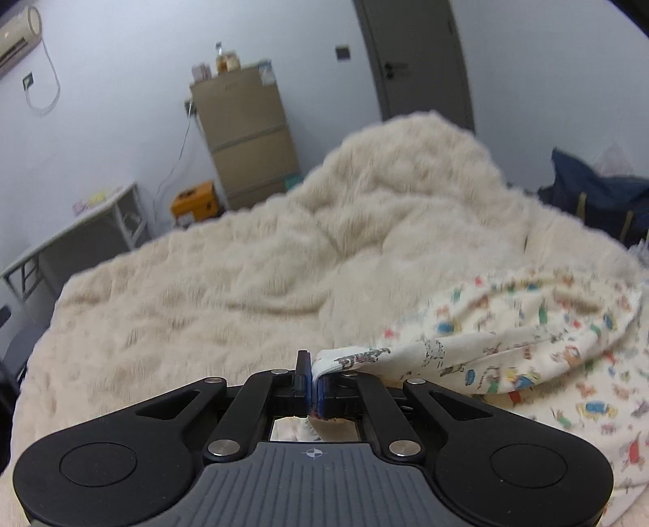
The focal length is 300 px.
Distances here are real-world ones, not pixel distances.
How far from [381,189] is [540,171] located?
5.436ft

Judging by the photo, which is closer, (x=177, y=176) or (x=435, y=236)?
(x=435, y=236)

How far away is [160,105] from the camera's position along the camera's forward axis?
1.30 meters

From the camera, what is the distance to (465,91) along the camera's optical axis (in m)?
1.61

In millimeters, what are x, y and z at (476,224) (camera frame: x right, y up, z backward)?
(266, 103, -436)

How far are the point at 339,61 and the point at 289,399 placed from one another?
192.2 cm

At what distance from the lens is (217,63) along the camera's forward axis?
108.2cm

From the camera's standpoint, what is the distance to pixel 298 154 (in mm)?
1683

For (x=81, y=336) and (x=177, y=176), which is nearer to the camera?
(x=81, y=336)

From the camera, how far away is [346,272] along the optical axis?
0.52m

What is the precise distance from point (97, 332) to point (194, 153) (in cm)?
125.6

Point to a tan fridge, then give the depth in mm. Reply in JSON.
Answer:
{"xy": [248, 138], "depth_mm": 1243}

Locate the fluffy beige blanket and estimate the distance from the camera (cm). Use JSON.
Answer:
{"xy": [227, 284], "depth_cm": 61.7}

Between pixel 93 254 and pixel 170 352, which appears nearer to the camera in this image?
pixel 170 352

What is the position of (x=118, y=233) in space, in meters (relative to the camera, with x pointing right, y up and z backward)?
(-1.022, 0.286, -1.355)

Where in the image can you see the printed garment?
(523, 345)

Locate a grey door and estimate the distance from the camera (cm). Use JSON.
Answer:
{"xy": [418, 57], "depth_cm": 144.8}

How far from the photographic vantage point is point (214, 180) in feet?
5.28

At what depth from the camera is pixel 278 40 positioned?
4.215 ft

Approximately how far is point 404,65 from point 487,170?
4.956ft

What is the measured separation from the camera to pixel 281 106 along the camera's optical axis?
120.8 centimetres
